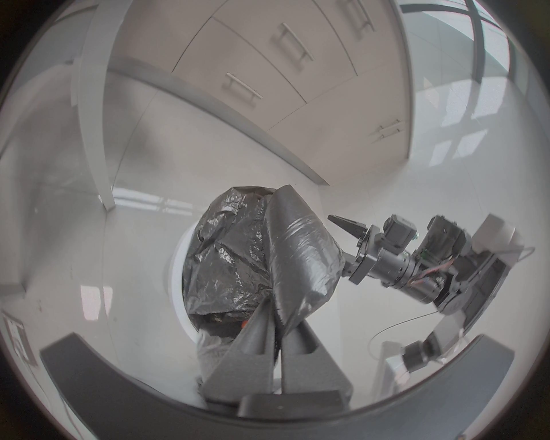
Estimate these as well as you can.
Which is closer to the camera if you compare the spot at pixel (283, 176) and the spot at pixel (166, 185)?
The spot at pixel (166, 185) is nearer the lens.
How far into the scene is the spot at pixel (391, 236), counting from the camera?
Approximately 0.160 m.
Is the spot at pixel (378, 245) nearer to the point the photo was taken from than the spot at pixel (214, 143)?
yes
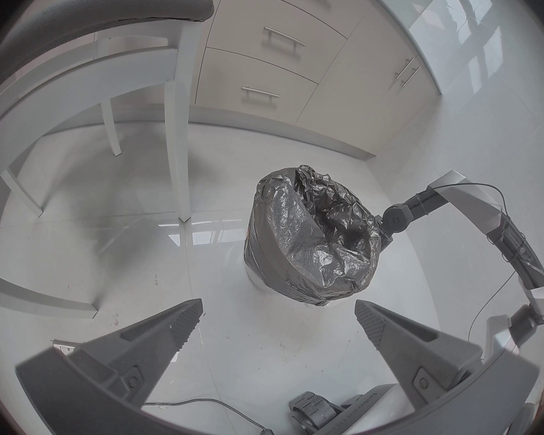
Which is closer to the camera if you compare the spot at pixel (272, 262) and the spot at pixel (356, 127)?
The spot at pixel (272, 262) is nearer the lens.
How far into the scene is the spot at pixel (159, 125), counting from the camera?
Approximately 0.554 m.
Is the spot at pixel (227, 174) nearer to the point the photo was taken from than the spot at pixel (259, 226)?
no
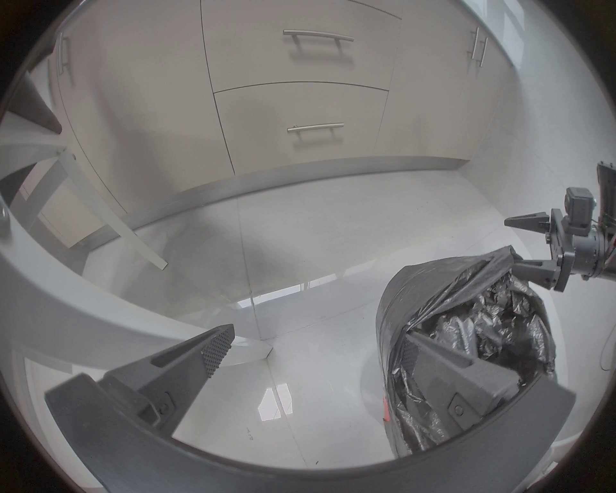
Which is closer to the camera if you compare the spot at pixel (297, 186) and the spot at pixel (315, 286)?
The spot at pixel (315, 286) is nearer the lens.
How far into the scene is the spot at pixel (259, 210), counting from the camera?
Approximately 0.505 m.
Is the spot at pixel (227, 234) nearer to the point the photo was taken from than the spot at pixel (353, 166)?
yes
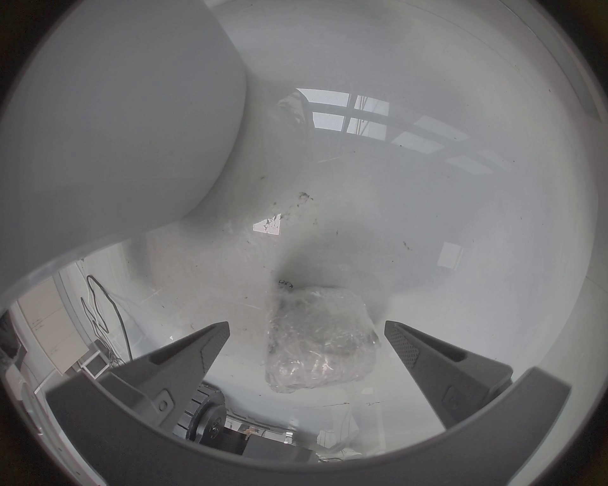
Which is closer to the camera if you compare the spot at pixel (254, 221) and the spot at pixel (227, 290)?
The spot at pixel (254, 221) is nearer the lens.
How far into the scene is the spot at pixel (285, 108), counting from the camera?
Approximately 0.091 m.
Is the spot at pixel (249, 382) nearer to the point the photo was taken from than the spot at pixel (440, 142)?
no
